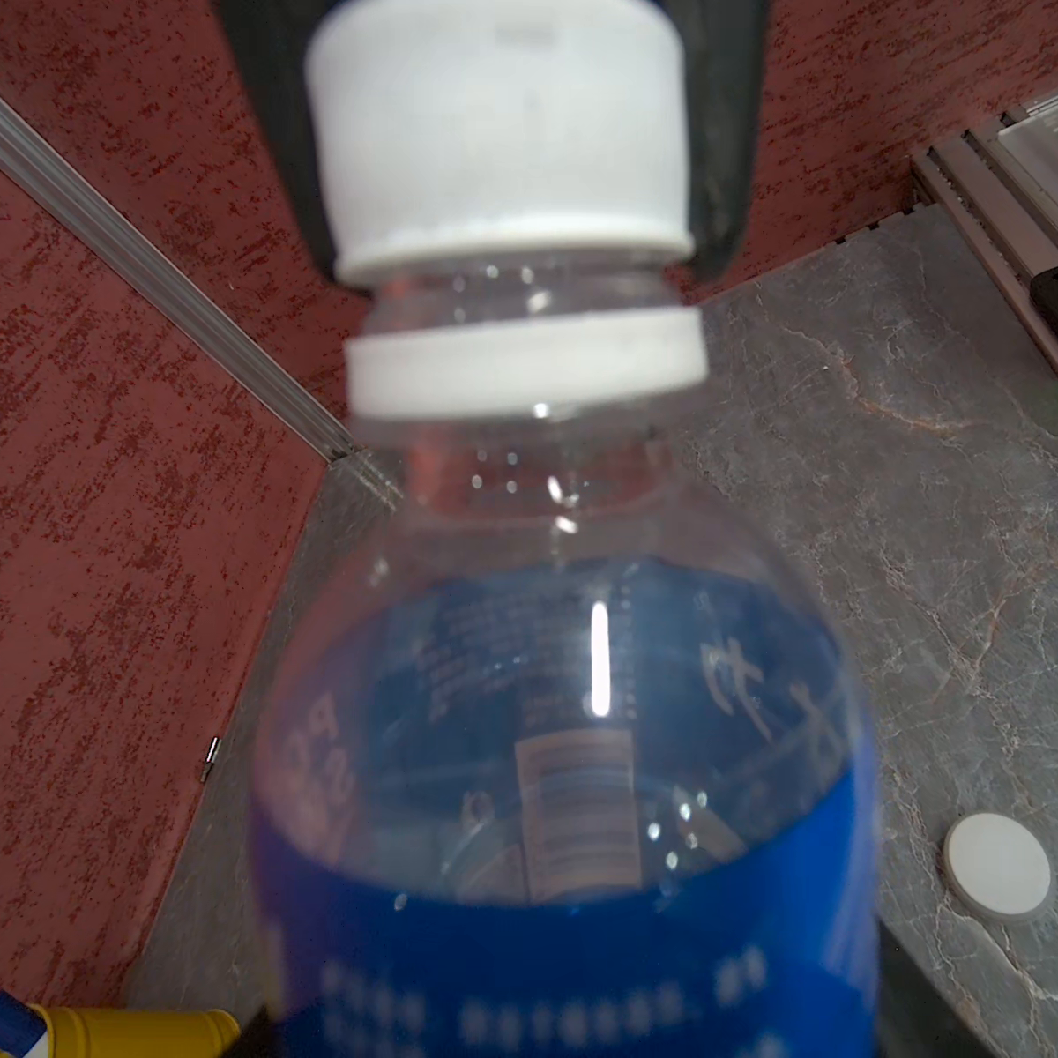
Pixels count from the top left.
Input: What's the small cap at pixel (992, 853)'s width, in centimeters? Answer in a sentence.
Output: The small cap at pixel (992, 853) is roughly 4.0 cm across.
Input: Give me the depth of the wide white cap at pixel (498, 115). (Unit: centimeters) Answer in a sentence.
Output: The wide white cap at pixel (498, 115) is at a depth of 4.3 cm.
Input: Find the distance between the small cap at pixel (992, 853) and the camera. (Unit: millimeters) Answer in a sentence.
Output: Seen from the camera, the small cap at pixel (992, 853) lies at a depth of 257 mm.
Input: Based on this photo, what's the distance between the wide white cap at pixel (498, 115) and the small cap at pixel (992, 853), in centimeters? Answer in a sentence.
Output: Measured in 3D, the distance from the wide white cap at pixel (498, 115) to the small cap at pixel (992, 853) is 32.1 cm.
